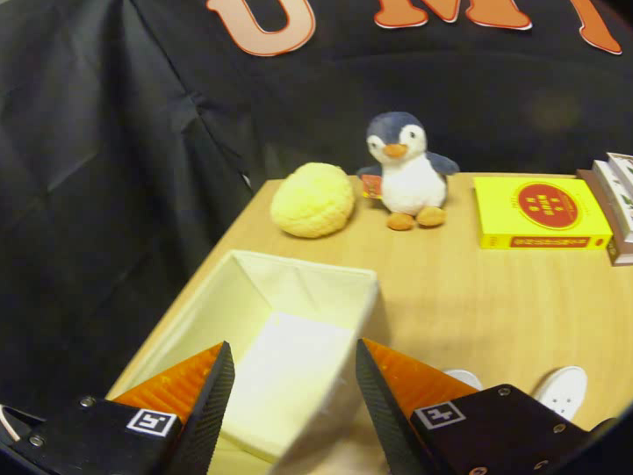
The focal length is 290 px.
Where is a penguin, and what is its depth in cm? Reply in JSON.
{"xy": [407, 172], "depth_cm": 44.9}
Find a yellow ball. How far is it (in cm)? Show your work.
Pixel: (312, 199)
Edges: (277, 188), (353, 213)
Apparent span = sqrt((353 - 277)**2 + (213 - 188)**2) = 80 px
True span ~ 15.0 cm
Distance from the camera = focal length * true span / apparent span = 290 * 15.0 / 80 = 54.4 cm
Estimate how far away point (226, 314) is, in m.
0.355
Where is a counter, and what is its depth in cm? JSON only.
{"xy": [490, 305], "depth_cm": 30.8}
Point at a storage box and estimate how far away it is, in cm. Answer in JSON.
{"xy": [280, 340], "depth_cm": 38.8}
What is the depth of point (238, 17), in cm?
59.9
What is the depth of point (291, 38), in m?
0.592
